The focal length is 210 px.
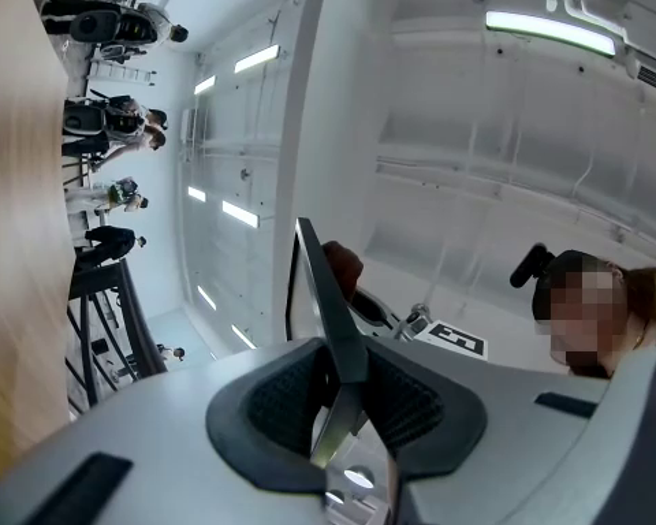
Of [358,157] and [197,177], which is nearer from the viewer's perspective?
[358,157]

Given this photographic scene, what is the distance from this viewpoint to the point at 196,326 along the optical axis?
585.8 centimetres

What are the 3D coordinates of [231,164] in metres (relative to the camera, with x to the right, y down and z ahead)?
(-2.281, -2.229, 4.303)

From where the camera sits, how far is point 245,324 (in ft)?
18.284

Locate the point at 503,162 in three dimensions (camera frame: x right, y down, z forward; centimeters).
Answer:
(183.9, -101.2, 159.5)

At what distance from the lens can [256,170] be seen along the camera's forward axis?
12.739 ft

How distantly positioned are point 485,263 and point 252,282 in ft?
15.309

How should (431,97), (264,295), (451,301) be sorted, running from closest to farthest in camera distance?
(431,97), (451,301), (264,295)

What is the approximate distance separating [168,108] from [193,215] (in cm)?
307.9

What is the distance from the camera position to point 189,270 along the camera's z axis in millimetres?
5874

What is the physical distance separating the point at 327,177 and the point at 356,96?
3.009 feet

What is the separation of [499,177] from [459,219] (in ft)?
2.110

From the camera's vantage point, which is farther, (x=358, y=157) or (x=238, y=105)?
(x=238, y=105)

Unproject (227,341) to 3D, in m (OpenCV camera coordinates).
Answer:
(-3.030, 2.418, 5.909)

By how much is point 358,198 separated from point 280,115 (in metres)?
2.265

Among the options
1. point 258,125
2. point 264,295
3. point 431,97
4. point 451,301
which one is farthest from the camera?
point 264,295

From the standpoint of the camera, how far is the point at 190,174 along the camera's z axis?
493.1 centimetres

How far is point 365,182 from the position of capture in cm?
247.5

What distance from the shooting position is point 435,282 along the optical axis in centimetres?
242.4

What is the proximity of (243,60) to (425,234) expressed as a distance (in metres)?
4.141

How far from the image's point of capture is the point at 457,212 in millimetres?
2067

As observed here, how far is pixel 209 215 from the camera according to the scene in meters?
5.170

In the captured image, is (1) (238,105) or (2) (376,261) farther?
(1) (238,105)
